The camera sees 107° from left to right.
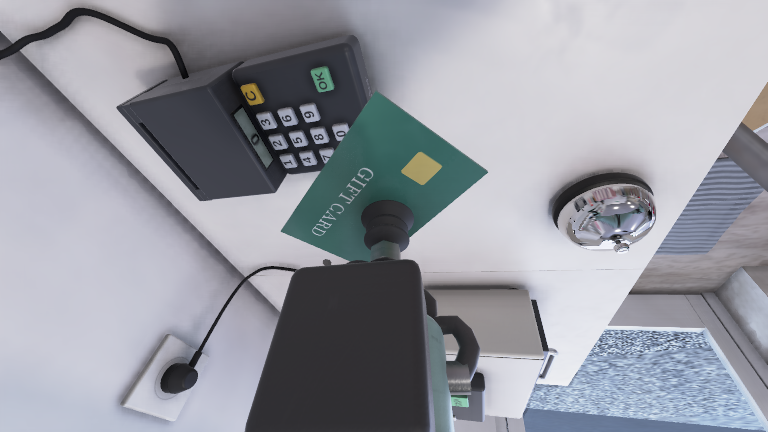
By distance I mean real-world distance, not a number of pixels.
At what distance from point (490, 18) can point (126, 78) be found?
32.4 cm

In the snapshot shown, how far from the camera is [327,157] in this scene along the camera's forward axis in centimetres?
25.2

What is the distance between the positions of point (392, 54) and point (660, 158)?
0.825 feet

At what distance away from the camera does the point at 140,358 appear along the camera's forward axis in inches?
14.04

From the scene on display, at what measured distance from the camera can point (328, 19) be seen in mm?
213

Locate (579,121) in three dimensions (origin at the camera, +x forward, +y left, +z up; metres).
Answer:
(0.240, -0.164, 0.079)

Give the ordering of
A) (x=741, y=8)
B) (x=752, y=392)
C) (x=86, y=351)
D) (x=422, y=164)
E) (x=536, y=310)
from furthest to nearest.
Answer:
(x=752, y=392) → (x=536, y=310) → (x=86, y=351) → (x=741, y=8) → (x=422, y=164)

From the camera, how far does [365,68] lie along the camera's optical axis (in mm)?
222

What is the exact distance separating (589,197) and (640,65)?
10.8 cm

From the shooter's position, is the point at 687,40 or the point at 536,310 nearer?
the point at 687,40

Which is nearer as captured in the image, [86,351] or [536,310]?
[86,351]

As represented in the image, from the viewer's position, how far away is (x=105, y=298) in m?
0.326

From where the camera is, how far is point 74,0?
0.227m

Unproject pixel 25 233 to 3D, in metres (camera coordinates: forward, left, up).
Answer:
(0.270, 0.338, -0.016)

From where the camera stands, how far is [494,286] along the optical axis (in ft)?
1.407

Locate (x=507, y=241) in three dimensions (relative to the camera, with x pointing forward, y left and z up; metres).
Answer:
(0.356, -0.153, -0.032)

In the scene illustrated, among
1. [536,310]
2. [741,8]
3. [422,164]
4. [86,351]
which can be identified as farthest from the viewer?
[536,310]

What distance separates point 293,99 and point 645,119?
283mm

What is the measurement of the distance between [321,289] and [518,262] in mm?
374

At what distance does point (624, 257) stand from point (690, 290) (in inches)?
81.09

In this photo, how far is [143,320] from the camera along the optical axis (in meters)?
0.363

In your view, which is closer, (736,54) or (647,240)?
(736,54)

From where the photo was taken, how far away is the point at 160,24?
23.1 cm
